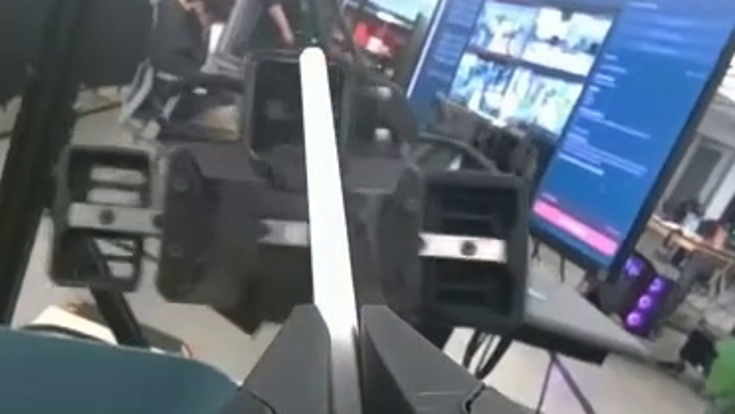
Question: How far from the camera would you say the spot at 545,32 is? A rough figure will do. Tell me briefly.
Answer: Approximately 114 cm.

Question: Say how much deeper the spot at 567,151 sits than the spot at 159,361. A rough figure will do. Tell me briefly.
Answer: 49 cm more distance.

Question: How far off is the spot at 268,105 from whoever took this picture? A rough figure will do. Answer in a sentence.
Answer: The camera is 27 cm from the spot at 268,105.

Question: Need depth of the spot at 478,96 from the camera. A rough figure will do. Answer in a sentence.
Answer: I'd estimate 125 cm.

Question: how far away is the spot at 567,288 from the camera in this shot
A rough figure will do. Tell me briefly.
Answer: About 136 cm.

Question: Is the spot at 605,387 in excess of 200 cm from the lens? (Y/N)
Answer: Y

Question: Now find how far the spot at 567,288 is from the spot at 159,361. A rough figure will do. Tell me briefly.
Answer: 100 cm or so.

